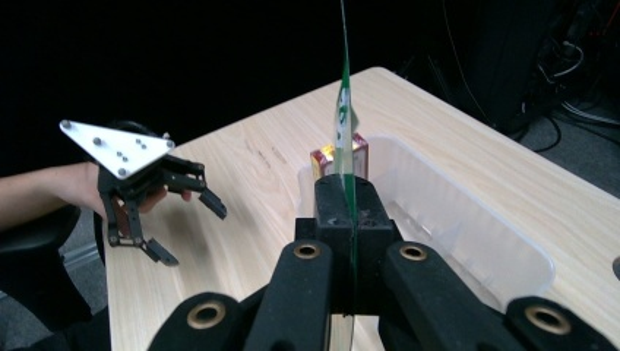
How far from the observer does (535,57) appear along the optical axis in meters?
1.221

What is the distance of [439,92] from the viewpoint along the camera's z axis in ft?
5.004

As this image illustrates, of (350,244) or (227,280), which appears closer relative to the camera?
(350,244)

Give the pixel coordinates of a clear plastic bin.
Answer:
(468, 227)

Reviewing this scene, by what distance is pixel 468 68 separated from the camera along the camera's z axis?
1.437 meters

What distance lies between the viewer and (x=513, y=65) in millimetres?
1267

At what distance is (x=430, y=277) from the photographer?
6.1 centimetres

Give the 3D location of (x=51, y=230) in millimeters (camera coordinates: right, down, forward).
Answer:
(-344, 73, 421)

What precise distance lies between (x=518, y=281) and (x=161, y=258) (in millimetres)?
358

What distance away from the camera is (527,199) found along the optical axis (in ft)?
1.356

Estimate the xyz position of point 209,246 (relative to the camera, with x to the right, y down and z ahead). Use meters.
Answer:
(-0.134, 0.095, 0.426)

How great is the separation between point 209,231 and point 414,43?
1.405 m

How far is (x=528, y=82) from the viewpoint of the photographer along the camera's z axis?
1319 millimetres

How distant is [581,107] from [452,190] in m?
1.699

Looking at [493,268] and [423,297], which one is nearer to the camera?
[423,297]

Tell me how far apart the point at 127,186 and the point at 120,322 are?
0.164 meters

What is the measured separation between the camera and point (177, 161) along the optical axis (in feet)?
1.241

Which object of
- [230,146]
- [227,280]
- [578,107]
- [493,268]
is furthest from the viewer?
[578,107]
